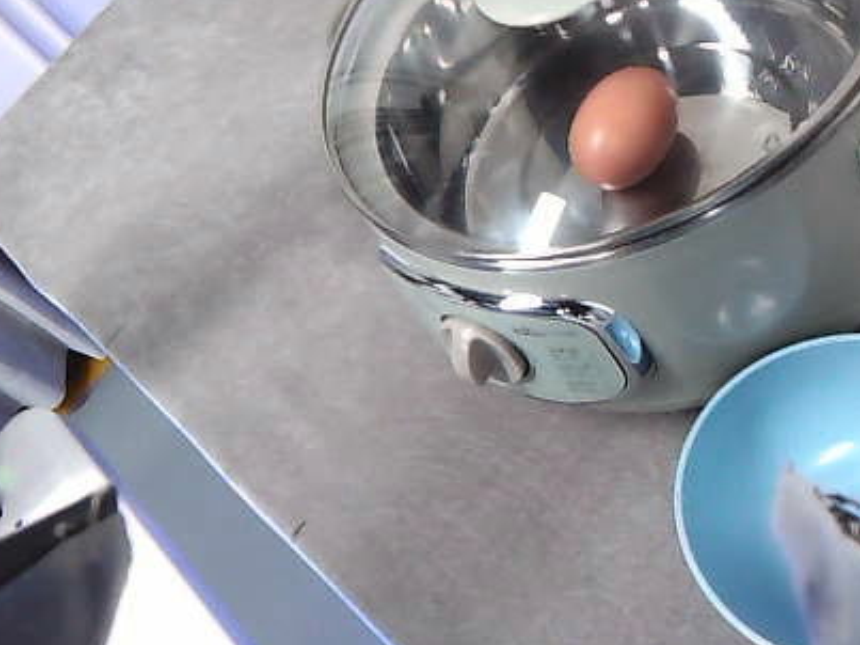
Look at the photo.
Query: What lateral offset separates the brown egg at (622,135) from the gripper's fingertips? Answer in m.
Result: Right 0.068 meters
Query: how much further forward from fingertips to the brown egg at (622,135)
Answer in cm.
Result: 29.0 centimeters
